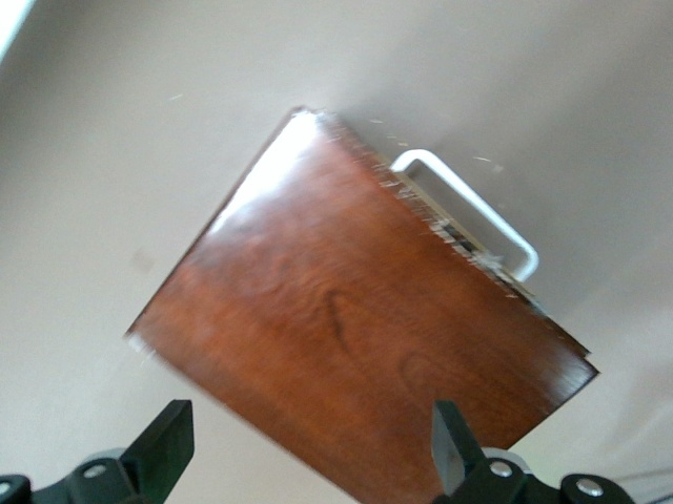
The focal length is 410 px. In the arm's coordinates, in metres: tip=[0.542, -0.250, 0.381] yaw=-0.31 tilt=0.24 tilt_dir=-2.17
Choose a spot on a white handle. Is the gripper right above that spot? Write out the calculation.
White handle: pixel (527, 249)
Spot straight below the gripper: (342, 262)
Gap right in the image ≈ 0.176 m
Gap up in the image ≈ -0.009 m (as if seen from straight overhead; perspective puts the point's pixel above the landing spot)
Image right, in the arm's axes = (cos(yaw), sin(yaw)) = (cos(-0.31), sin(-0.31)) = (0.952, -0.305)
Image up, in the arm's axes = (-sin(yaw), cos(yaw)) = (0.305, 0.952)
Move = gap right × image right + gap up × image up = 0.176 × (0.952, -0.305) + (-0.009) × (0.305, 0.952) = (0.165, -0.062) m
Goal = tip + move = (0.542, -0.250) + (0.165, -0.062) = (0.707, -0.312) m
Length of the move = √(0.165² + (-0.062)²) = 0.176 m
Lined up (within 0.02 m)? 0.176 ≥ 0.02, so no
